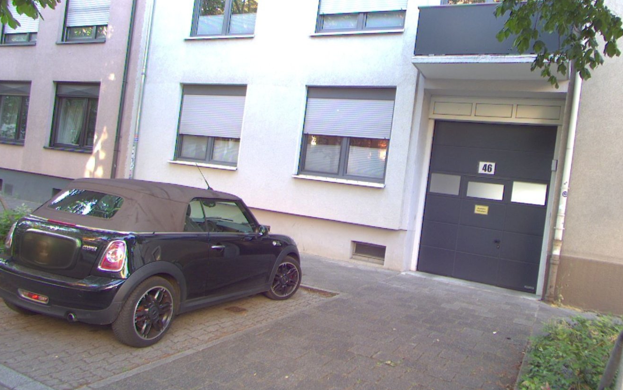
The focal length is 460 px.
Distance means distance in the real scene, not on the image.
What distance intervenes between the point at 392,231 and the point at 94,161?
8.88m

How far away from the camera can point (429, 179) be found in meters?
9.34

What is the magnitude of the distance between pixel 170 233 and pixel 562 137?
22.9ft

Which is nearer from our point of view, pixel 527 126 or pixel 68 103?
pixel 527 126

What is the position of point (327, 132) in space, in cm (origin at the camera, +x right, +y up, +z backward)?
(38, 127, -997)

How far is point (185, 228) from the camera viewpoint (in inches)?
190

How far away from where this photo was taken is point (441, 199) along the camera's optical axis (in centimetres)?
922

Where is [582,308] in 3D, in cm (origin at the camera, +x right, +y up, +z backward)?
(447, -180, -722)

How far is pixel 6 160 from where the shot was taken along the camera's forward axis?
51.4ft

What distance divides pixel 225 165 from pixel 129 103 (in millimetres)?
3613

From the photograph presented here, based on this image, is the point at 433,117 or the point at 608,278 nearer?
the point at 608,278

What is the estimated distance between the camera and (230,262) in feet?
17.7

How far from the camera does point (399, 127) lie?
903cm

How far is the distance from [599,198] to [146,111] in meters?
10.7

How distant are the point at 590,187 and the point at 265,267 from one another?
5.50m

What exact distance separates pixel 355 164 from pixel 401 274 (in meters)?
2.41

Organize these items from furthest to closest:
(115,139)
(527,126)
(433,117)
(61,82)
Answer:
(61,82) → (115,139) → (433,117) → (527,126)

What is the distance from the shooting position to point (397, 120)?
9052 mm

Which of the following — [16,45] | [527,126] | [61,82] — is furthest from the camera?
[16,45]

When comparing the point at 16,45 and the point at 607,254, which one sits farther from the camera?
the point at 16,45

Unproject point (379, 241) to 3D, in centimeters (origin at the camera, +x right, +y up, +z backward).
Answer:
(139, -91, -925)

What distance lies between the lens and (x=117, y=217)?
436 centimetres

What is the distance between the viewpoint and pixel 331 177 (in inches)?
390
